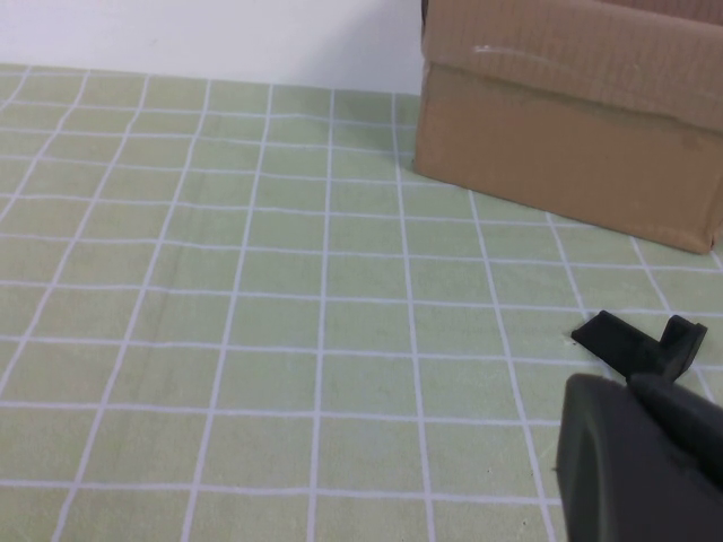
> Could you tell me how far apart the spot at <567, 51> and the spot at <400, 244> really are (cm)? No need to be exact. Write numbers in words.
fourteen centimetres
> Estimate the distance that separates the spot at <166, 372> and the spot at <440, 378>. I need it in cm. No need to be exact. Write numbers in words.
thirteen centimetres
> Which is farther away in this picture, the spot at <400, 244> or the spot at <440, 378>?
the spot at <400, 244>
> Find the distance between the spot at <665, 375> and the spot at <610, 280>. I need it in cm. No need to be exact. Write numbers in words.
nine centimetres
